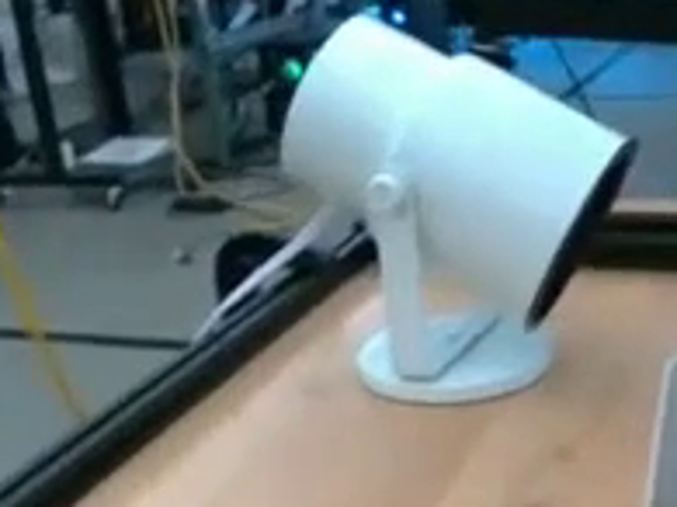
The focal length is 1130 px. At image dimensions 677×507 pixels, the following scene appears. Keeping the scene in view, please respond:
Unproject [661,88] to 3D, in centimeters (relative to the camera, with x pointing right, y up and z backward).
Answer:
(36.4, 18.4, -126.0)

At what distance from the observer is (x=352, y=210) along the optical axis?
57.7 centimetres

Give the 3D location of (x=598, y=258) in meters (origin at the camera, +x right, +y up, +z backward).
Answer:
(0.179, -0.003, -0.760)

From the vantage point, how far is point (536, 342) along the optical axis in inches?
24.13

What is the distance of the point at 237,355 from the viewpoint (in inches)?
25.71

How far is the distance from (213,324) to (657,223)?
320 mm

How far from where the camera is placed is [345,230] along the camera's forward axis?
694 mm

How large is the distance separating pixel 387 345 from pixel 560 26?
70.4 centimetres

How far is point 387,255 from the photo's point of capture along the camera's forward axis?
55.4 centimetres

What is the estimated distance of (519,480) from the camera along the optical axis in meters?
0.488

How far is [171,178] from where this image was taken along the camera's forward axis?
4.104 m

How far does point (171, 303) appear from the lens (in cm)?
322.1

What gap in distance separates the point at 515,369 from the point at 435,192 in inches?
4.20

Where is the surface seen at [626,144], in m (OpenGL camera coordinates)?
(0.142, 0.053, -0.550)

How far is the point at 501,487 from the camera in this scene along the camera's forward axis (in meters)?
0.482
